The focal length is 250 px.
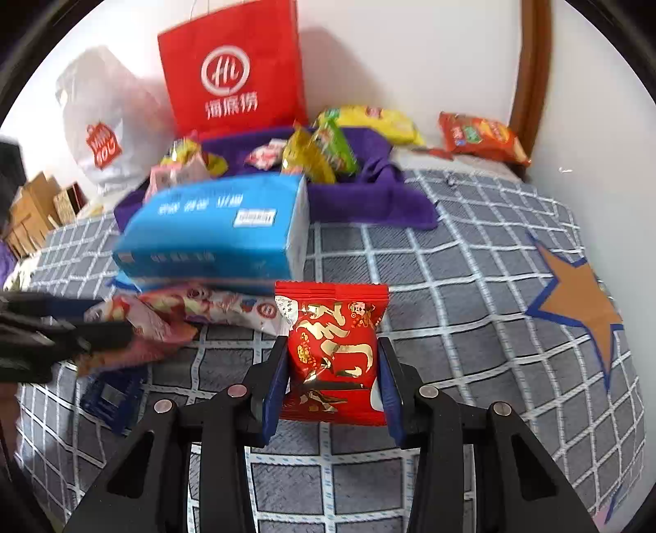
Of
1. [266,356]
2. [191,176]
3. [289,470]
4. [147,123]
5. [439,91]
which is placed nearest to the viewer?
[289,470]

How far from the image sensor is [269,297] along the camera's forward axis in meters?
0.17

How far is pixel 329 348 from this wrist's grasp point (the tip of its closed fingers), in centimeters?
3.1

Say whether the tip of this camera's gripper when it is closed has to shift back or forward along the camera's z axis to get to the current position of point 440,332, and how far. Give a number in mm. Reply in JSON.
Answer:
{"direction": "forward", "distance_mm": 30}

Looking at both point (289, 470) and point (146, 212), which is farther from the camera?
point (146, 212)

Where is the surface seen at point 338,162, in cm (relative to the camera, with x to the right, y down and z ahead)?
(0.7, -13.0, 26.1)

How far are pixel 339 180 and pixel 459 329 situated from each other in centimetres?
20.1

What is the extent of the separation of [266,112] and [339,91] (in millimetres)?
170

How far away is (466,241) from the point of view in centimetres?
21.4

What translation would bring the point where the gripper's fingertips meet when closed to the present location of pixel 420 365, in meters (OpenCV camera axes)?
(0.054, 0.018, 0.017)

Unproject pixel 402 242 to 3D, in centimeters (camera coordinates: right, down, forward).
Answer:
(6.3, -3.3, 21.8)

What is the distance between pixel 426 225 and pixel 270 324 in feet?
0.55

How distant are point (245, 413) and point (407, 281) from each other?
0.15 metres

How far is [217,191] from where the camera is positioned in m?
0.17

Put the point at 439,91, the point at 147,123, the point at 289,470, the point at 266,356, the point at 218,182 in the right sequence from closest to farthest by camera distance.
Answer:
the point at 289,470, the point at 266,356, the point at 218,182, the point at 147,123, the point at 439,91

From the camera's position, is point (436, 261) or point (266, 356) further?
point (436, 261)

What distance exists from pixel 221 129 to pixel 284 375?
0.42m

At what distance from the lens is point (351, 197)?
212 mm

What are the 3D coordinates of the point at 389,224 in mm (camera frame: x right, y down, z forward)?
(54, -51, 232)

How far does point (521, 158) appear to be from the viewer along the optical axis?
35.7 centimetres

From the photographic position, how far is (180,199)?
17.2cm

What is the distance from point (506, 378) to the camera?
0.421ft

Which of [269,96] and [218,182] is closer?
[218,182]

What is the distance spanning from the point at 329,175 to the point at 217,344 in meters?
0.18

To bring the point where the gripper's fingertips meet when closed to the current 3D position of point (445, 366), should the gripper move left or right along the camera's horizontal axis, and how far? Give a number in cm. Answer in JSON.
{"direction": "right", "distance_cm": 7.2}

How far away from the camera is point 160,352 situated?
0.465ft

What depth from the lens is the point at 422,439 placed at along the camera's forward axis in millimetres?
63
